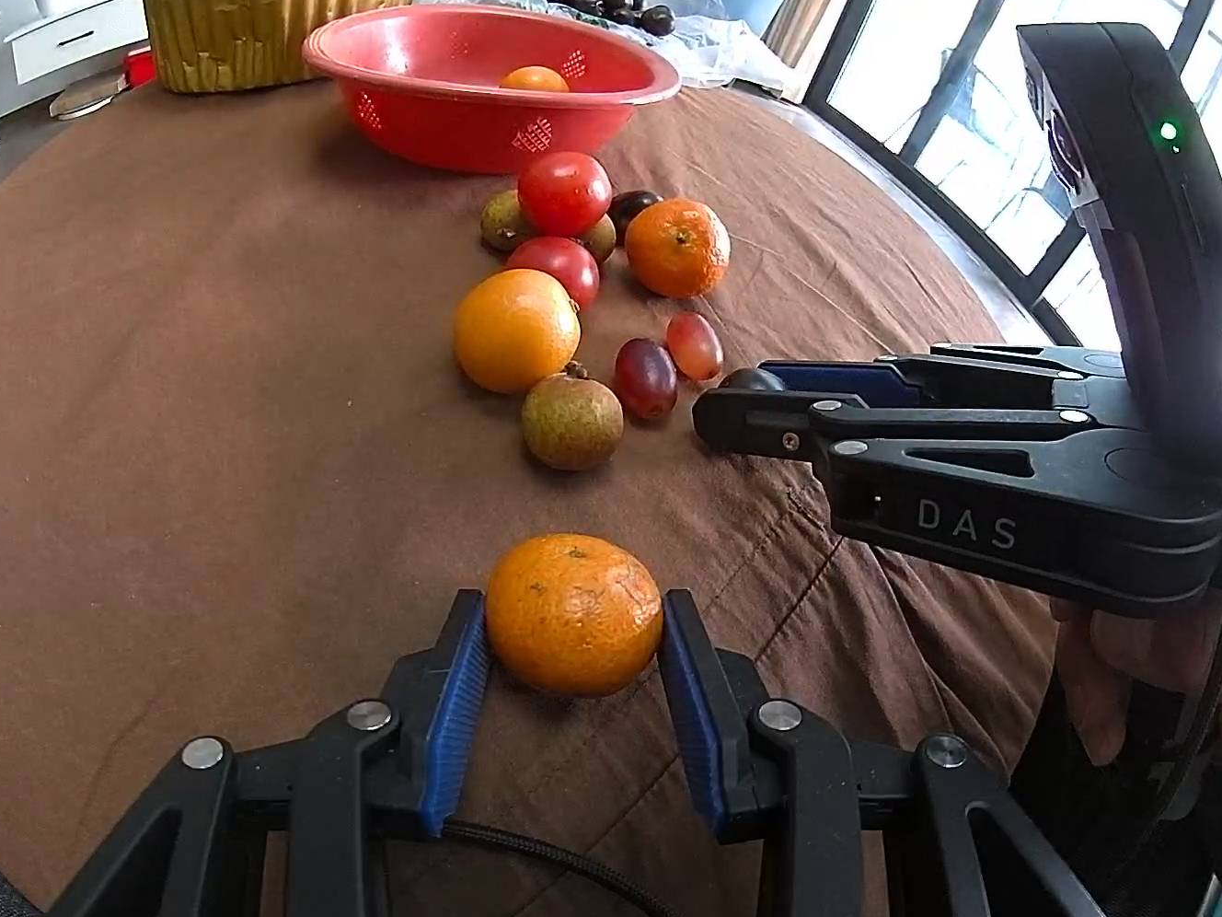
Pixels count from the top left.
### How does the plum compare with the small mandarin in distance from the camera? Select closer or farther.
A. closer
B. farther
B. farther

### If the gripper fingers can only open to 90 mm, is the small mandarin too wide to fit between them?
A. No
B. Yes
A. No

### Down or up in the picture: which way must the small mandarin go to end up at the plum?
A. up
B. down
A. up

